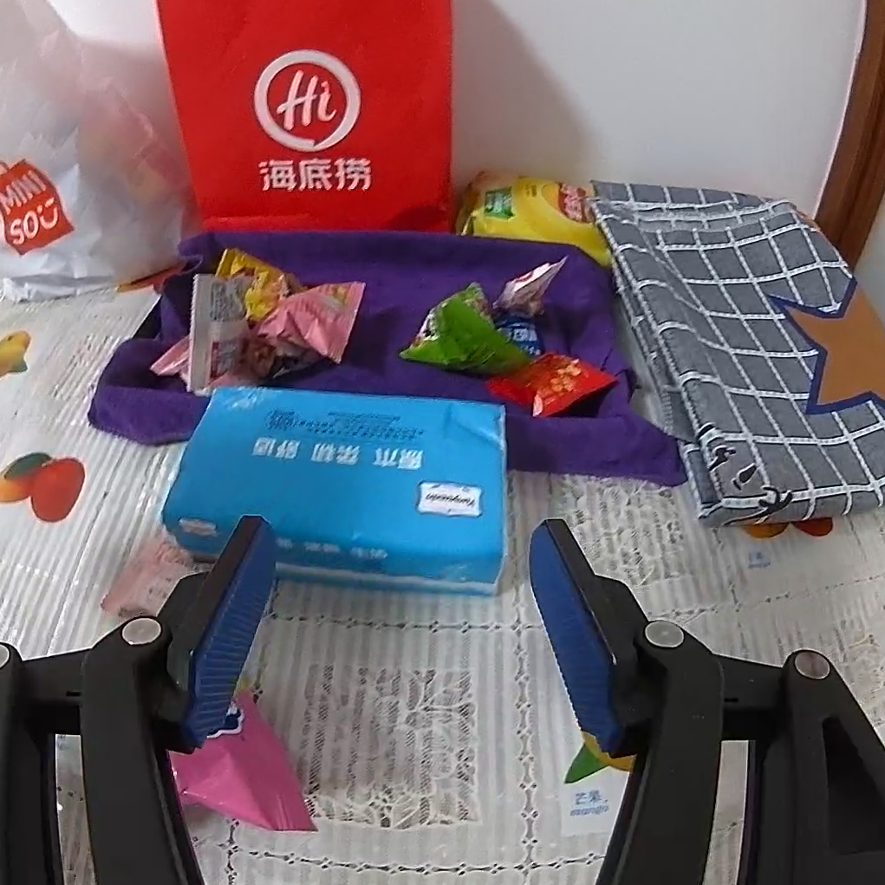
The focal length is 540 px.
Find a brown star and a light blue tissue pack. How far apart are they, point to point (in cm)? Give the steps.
Brown star: pixel (861, 363), depth ≈ 31.2 cm
Light blue tissue pack: pixel (384, 492), depth ≈ 22.6 cm
Offset in the image plane ≈ 38.2 cm
Depth offset = 31.2 − 22.6 = 8.6 cm
Distance = √(offset in the image plane² + depth offset²) = √(38.2² + 8.6²) = 39.2 cm
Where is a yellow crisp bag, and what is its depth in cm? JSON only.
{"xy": [519, 207], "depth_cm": 44.6}
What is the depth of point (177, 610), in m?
0.080
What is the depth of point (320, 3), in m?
0.303
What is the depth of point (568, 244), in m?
0.434
